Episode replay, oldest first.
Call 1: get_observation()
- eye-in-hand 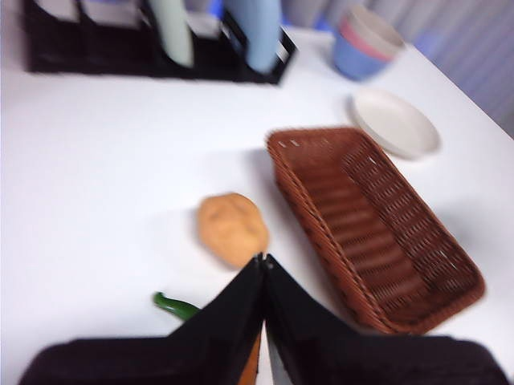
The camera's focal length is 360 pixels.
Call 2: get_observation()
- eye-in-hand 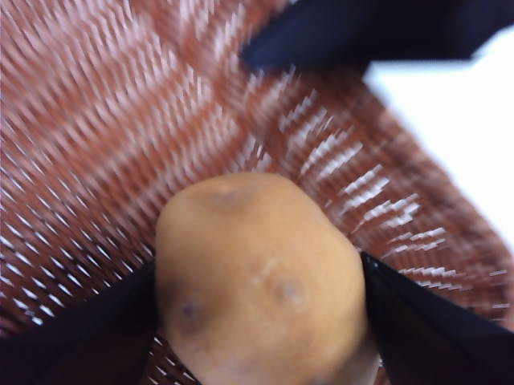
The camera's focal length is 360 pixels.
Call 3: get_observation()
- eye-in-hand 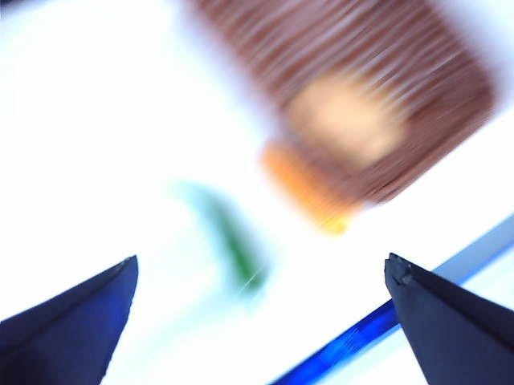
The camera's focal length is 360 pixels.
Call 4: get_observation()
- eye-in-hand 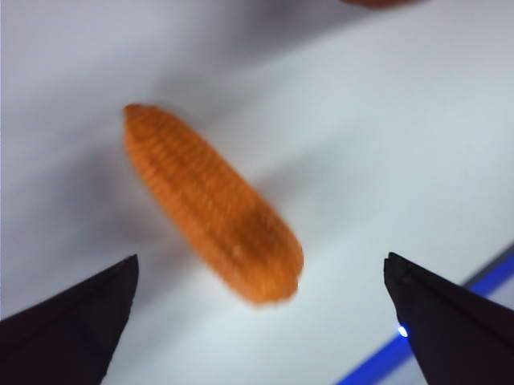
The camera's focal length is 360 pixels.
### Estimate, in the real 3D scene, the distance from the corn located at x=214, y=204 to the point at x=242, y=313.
Approximately 9.3 cm

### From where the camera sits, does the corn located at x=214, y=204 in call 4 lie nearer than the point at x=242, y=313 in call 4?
Yes

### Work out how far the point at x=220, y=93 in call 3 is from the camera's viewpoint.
Approximately 45.0 cm

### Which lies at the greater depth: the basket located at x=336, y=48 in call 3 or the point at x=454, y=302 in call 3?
The basket located at x=336, y=48 in call 3

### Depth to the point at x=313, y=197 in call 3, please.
Approximately 36.2 cm

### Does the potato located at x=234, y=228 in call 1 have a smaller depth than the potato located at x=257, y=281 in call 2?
No

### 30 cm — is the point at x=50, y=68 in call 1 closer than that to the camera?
No

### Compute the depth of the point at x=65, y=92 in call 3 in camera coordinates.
Approximately 44.8 cm

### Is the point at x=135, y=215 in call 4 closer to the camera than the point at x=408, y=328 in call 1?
Yes

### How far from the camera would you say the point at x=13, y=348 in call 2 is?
Approximately 6.3 cm

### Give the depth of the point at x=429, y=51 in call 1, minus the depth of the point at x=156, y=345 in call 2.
97.6 cm

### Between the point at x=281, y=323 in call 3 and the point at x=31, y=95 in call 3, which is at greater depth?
The point at x=31, y=95 in call 3

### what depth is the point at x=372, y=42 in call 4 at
Approximately 26.2 cm

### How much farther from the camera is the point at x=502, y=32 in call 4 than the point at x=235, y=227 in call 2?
18.4 cm

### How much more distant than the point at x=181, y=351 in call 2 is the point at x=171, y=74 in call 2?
Approximately 11.1 cm

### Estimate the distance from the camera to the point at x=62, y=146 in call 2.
Approximately 18.2 cm

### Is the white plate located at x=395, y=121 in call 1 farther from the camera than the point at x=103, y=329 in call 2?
Yes

